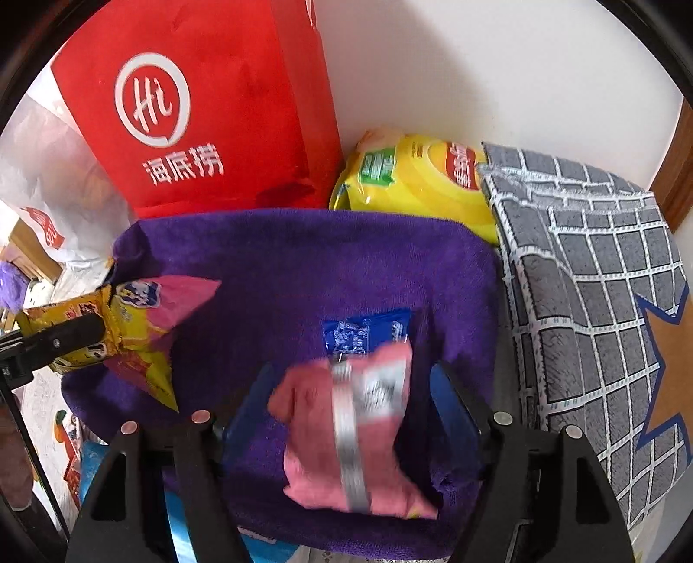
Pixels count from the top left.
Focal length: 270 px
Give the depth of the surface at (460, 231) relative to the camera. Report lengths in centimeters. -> Approx. 16.8 cm
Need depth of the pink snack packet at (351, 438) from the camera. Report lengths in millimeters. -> Approx. 97 mm
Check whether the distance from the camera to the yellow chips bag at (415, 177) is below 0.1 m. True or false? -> False
